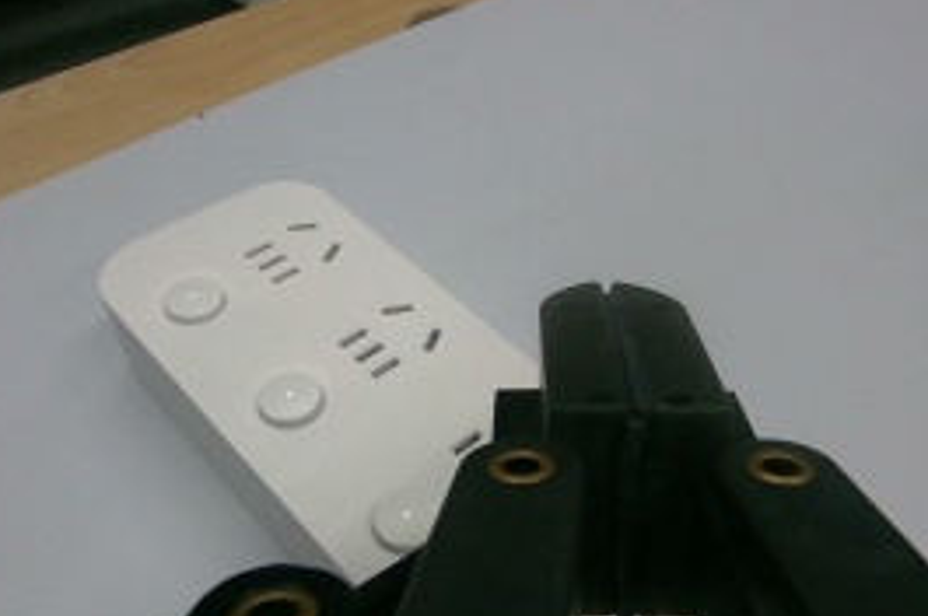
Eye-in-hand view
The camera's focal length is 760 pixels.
With the gripper opened to 3cm, will the round white button at (292, 393) fit between the fingers?
1: No
2: Yes
2
Estimate how far from the lens the round white button at (292, 393) is.
1: 17.2cm
2: 9.2cm
1
